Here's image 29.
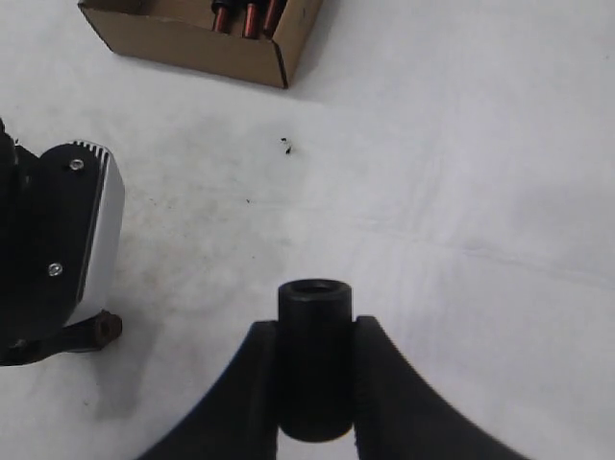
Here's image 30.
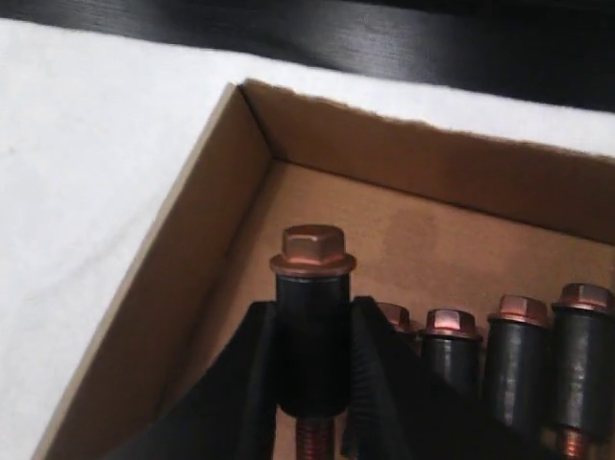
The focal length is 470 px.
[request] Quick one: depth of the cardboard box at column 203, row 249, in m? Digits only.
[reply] 0.17
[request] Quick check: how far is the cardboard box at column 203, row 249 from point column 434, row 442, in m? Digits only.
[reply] 0.12
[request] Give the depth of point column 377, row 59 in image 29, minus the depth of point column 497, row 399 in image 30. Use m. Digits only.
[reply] 0.19
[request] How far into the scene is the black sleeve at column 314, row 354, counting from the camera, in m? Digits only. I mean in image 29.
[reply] 0.10
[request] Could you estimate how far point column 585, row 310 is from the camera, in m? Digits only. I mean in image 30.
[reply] 0.14
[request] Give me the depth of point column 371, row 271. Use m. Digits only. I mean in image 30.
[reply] 0.17
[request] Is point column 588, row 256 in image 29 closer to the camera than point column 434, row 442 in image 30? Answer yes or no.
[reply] No
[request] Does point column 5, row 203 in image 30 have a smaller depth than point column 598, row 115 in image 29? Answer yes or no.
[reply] Yes
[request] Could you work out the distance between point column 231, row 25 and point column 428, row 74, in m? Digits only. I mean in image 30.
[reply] 0.10
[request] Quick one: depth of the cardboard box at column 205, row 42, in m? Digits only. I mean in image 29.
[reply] 0.31
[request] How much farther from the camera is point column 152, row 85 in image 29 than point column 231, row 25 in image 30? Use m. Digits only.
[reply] 0.12
